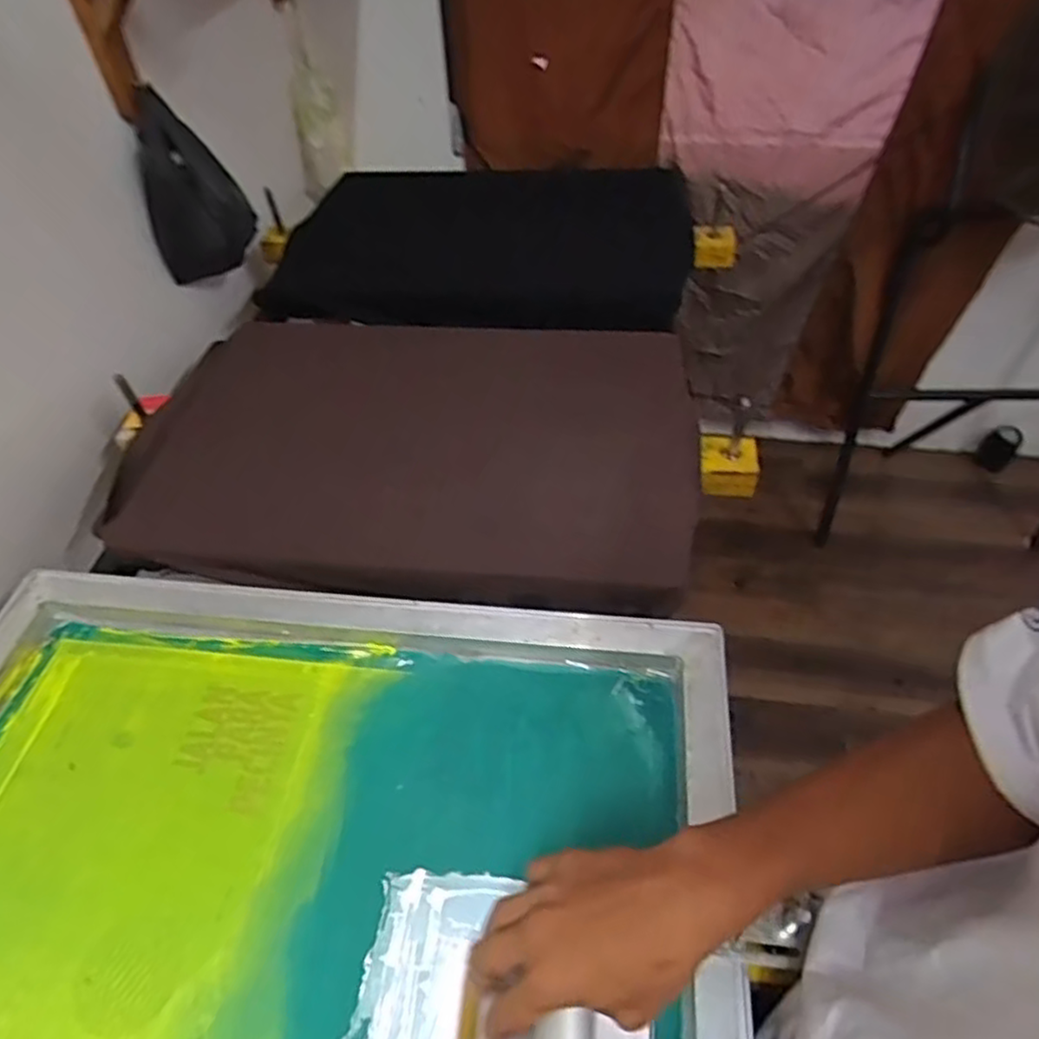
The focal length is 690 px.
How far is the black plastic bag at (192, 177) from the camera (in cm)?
98.7
